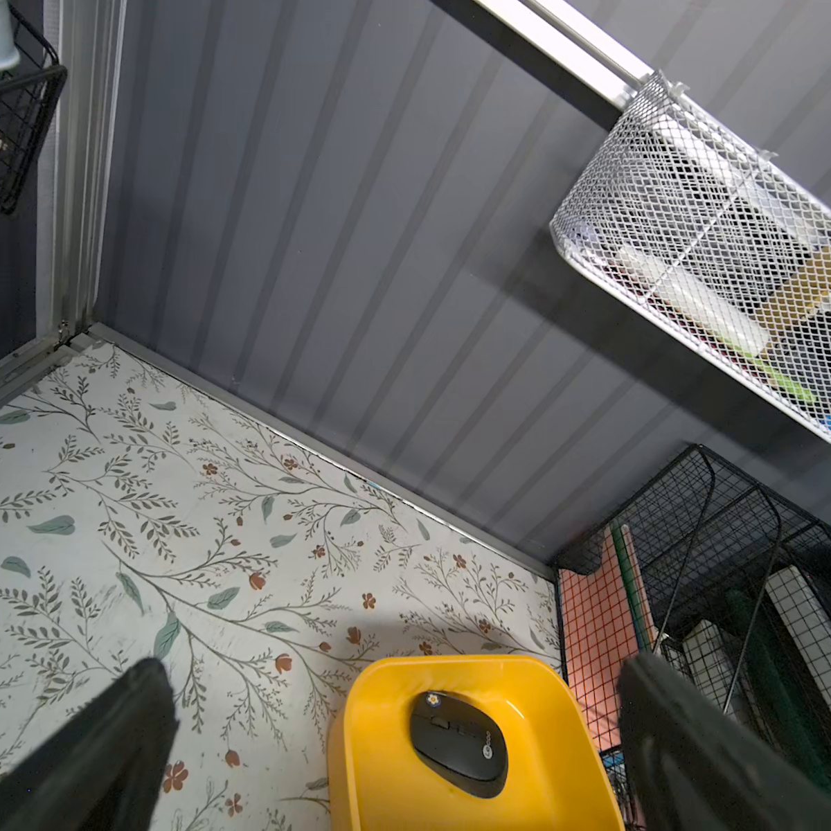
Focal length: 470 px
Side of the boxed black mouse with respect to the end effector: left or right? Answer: Right.
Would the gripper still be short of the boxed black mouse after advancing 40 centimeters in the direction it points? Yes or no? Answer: No.
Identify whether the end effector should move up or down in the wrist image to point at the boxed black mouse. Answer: Down.
